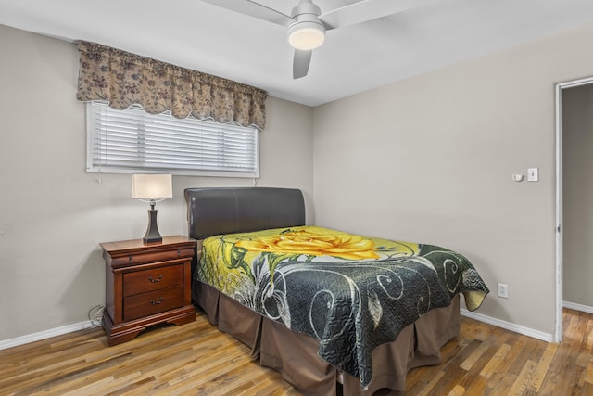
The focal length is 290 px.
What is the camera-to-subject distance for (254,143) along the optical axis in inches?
150

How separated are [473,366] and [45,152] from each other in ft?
12.2

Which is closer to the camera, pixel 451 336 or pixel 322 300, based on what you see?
pixel 322 300

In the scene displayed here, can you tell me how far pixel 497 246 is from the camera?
269cm

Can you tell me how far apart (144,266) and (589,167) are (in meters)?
4.46

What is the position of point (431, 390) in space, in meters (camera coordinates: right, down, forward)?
(0.84, 1.20, 1.81)

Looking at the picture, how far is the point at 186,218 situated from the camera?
3205 mm

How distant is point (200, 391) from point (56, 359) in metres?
1.22

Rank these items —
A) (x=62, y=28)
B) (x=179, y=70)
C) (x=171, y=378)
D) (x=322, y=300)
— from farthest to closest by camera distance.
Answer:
(x=179, y=70)
(x=62, y=28)
(x=171, y=378)
(x=322, y=300)

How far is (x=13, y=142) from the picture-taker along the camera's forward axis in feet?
7.61

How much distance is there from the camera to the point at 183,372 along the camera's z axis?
78.9 inches

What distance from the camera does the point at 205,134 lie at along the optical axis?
11.2 ft

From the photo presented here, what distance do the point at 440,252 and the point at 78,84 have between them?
11.1ft

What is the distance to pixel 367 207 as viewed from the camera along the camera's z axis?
12.3 ft

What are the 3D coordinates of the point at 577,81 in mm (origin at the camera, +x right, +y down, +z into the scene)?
(2229, -926, 2305)

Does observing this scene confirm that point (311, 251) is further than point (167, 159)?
No

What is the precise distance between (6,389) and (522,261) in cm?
392

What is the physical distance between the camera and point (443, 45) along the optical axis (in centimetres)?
258

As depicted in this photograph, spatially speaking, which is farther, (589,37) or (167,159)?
(167,159)

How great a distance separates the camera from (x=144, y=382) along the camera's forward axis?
1893 millimetres

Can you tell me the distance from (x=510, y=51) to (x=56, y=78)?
398 cm

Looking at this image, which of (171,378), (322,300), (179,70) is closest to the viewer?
(322,300)

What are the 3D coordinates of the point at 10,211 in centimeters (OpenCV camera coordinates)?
(-227, 11, 231)
